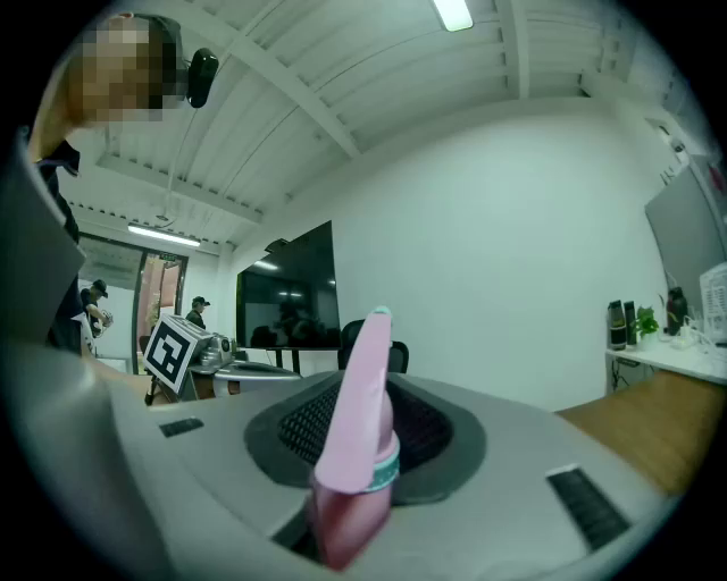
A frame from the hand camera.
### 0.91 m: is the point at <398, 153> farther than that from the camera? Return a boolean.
True

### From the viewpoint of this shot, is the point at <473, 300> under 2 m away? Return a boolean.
True

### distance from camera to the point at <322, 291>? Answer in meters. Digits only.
0.876

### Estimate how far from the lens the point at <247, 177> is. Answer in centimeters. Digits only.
151.4

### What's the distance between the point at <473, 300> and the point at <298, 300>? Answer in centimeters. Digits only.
97.9

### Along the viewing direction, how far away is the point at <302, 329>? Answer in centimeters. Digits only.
91.2

